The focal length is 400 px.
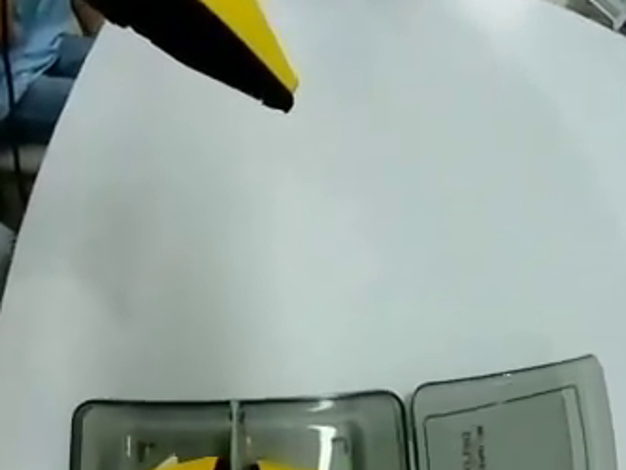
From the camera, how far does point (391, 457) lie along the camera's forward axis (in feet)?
0.42

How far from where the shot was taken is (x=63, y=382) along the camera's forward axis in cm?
15.3

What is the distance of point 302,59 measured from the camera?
31.7 centimetres

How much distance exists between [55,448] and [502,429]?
0.653ft

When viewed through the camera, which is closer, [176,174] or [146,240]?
[146,240]

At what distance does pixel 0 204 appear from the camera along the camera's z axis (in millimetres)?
749

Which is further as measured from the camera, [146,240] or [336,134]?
[336,134]

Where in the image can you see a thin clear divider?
(232, 435)

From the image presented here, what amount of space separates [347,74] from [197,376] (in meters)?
0.26

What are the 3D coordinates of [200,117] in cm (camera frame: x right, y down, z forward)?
(-7.5, -8.4, 26.4)

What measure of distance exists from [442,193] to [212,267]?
0.484ft

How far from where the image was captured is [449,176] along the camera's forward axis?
0.831 ft

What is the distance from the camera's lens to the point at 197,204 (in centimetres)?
22.0

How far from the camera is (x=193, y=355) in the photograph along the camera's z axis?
171mm

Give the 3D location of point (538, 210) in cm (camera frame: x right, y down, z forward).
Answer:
(15.9, -2.1, 24.8)

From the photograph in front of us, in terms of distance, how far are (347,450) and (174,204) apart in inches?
6.28

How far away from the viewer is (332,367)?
17.5 cm

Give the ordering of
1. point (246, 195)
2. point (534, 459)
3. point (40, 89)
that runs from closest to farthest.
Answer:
point (534, 459) → point (246, 195) → point (40, 89)
